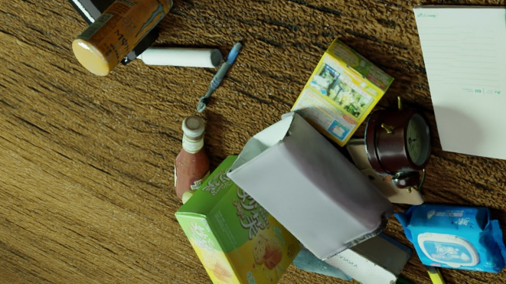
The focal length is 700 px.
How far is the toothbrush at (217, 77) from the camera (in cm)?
101.0
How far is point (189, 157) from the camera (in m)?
1.15
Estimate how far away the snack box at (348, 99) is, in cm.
89.0
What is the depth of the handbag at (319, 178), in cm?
97.8
